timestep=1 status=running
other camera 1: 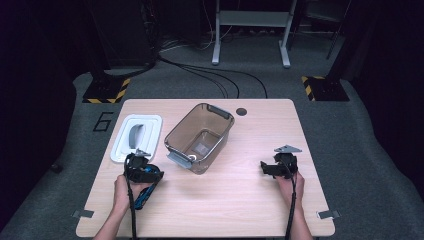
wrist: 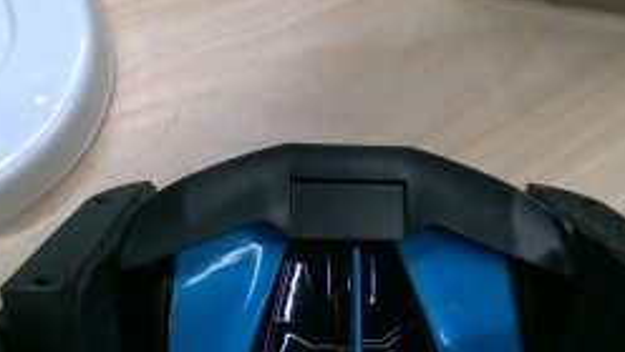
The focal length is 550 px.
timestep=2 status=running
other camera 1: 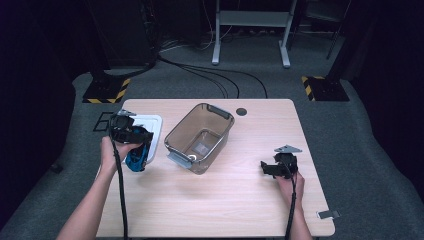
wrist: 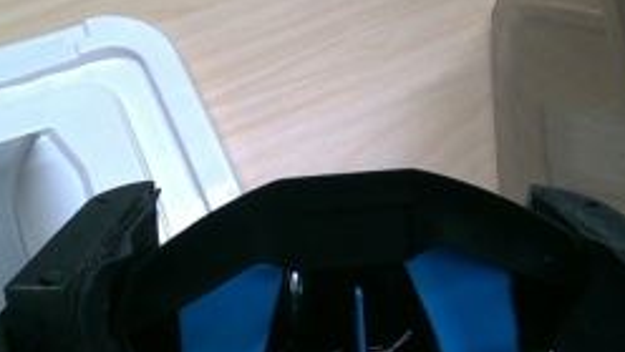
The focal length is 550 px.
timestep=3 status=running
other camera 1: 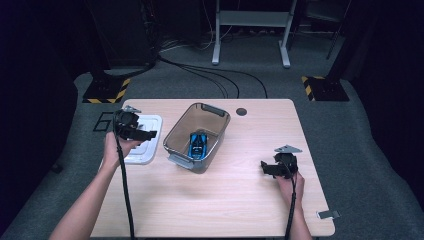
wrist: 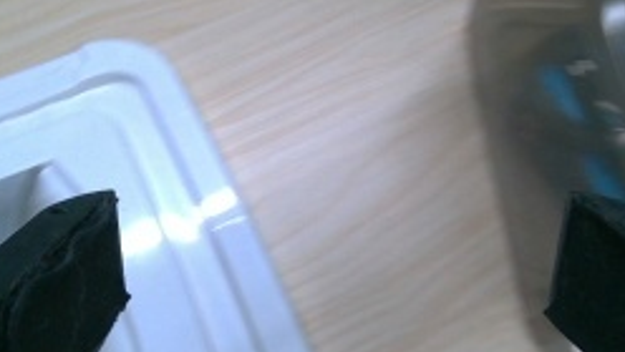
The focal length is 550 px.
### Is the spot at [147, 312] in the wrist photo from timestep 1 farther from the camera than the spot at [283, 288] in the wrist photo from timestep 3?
Nope.

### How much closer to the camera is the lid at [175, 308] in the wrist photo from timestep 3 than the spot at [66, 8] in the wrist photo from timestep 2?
6cm.

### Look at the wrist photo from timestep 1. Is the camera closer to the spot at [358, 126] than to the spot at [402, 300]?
Nope.

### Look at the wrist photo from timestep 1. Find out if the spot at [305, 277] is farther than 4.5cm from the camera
Yep.

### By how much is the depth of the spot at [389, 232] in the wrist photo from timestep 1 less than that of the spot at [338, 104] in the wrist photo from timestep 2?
20cm.

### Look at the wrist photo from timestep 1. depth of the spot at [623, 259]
7cm.

